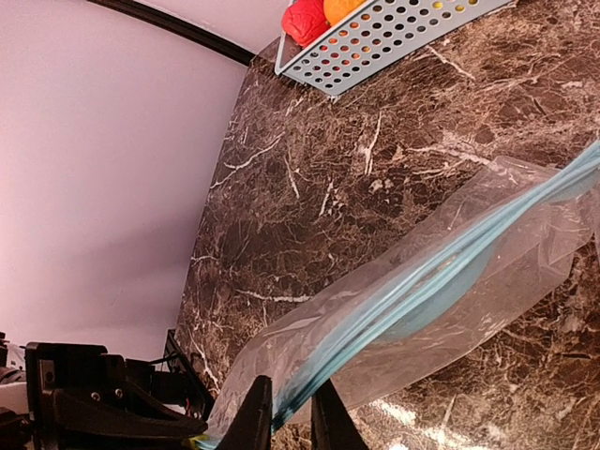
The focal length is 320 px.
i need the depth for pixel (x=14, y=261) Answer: Roughly 50.0 cm.
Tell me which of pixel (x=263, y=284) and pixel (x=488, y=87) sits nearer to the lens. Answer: Pixel (x=488, y=87).
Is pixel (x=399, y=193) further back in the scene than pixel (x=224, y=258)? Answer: No.
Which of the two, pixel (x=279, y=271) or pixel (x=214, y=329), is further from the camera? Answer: Pixel (x=214, y=329).
